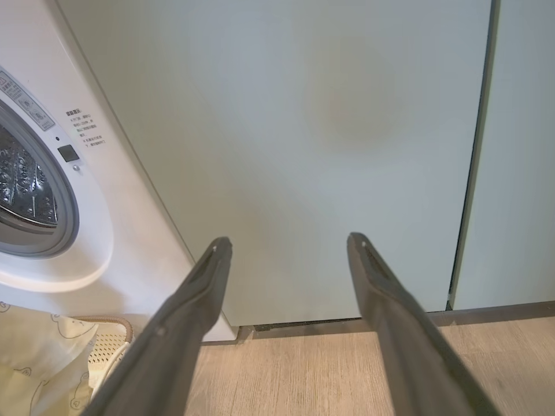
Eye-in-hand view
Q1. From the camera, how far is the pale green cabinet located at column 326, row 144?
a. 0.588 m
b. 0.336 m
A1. b.

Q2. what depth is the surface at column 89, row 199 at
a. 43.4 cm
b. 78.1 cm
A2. a.

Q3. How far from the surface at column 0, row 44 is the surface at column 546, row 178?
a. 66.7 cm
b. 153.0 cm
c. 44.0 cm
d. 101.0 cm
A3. a.

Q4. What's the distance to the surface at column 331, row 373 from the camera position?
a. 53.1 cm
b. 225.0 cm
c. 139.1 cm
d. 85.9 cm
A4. a.

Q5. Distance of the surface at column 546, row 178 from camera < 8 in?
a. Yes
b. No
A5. b.

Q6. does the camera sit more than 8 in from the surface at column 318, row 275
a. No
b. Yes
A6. b.

